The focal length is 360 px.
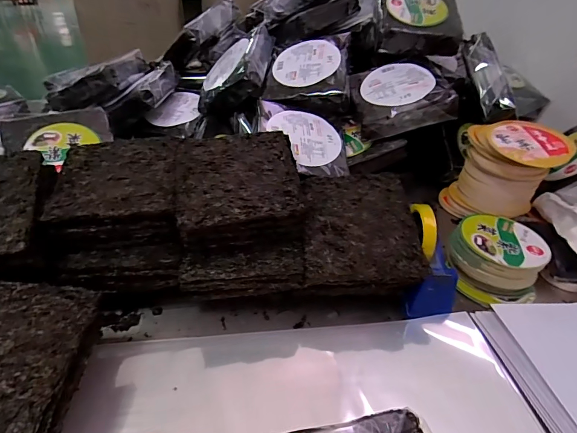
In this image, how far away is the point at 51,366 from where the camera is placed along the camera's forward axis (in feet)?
1.221

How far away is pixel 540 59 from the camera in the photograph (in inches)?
42.77

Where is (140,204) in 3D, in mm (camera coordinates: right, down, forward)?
(-212, -18, 513)

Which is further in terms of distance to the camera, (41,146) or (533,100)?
(533,100)

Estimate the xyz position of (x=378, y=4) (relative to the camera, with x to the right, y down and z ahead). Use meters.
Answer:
(0.214, -0.505, 0.874)

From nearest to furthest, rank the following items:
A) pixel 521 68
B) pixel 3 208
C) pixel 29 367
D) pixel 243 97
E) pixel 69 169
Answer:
pixel 29 367 → pixel 3 208 → pixel 69 169 → pixel 243 97 → pixel 521 68

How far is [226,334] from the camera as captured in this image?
564 mm

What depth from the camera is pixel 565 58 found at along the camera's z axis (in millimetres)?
999

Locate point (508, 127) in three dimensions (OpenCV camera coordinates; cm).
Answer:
(43.8, -17.8, 73.9)

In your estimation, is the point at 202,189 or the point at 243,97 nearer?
the point at 202,189

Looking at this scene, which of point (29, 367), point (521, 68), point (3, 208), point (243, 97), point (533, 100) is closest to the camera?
point (29, 367)

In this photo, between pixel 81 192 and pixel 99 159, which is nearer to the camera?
pixel 81 192

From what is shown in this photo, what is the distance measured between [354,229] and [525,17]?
1009 mm

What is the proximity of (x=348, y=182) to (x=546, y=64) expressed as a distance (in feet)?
2.808

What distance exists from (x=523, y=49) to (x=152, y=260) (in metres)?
1.255

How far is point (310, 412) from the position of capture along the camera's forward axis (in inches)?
18.96

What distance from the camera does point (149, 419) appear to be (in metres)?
0.448

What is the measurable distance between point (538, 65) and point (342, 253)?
99.2cm

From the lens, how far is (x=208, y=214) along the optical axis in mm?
496

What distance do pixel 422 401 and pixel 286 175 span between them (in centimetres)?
35.8

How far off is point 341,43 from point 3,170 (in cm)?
71.3

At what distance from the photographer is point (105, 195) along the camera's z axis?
0.527m

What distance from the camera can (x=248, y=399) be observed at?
0.479 metres
